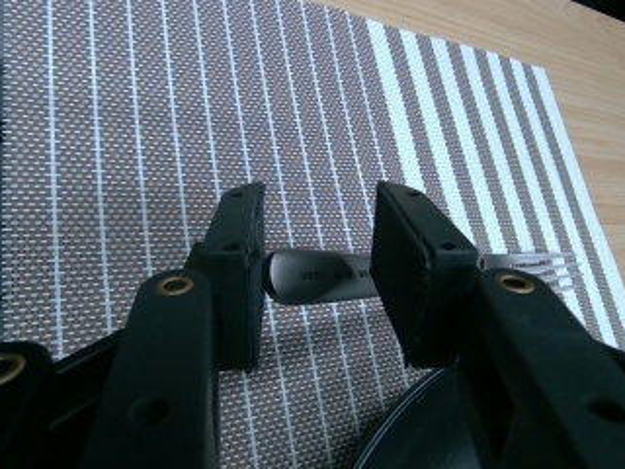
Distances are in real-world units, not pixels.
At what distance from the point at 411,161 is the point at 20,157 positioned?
0.159 m

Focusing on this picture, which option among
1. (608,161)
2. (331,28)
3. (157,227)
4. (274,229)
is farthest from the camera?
(608,161)

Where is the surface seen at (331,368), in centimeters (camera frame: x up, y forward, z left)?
(-4.9, 15.6, -0.7)

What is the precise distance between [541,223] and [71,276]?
23.3cm

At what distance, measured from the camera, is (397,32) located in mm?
232

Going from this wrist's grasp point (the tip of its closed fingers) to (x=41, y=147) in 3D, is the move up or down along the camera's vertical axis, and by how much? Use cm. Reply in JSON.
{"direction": "up", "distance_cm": 2.3}

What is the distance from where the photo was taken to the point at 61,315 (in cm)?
12.1

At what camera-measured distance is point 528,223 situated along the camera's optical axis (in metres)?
0.235

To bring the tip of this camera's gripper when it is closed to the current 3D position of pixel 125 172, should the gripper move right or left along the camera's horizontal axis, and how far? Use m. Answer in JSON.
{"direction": "left", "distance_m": 0.063}

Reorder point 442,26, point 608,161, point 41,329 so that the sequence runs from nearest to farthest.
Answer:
point 41,329
point 442,26
point 608,161

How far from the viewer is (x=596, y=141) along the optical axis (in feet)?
0.994

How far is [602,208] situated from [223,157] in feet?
0.825

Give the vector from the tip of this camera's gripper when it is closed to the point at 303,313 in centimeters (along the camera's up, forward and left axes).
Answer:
(-3.4, 4.9, 0.4)

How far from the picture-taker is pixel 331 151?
0.185 meters

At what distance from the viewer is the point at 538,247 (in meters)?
0.233

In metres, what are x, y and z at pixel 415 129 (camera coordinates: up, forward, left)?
(0.052, 0.214, -0.051)

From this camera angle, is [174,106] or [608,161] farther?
[608,161]

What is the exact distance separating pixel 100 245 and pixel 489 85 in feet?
0.768

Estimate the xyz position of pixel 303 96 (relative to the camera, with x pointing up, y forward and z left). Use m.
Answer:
(0.060, 0.186, 0.004)

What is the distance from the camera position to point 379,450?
0.126m

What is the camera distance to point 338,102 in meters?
0.195

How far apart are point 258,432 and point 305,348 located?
0.032 metres

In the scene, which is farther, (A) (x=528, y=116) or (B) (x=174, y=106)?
(A) (x=528, y=116)

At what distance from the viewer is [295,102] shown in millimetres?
183

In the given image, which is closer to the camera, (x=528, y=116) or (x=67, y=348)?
(x=67, y=348)

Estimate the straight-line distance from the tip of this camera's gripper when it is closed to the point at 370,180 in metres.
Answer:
0.088

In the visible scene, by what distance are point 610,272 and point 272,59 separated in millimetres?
232
